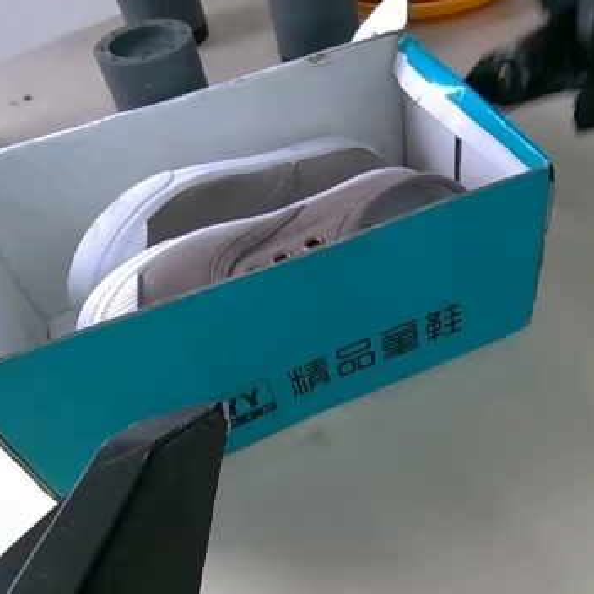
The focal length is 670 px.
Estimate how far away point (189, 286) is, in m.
0.25
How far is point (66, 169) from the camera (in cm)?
29.4
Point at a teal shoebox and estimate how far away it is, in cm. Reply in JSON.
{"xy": [302, 336], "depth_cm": 24.5}
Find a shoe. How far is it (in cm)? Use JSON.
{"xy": [223, 252], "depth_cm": 25.7}
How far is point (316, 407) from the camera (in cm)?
27.9
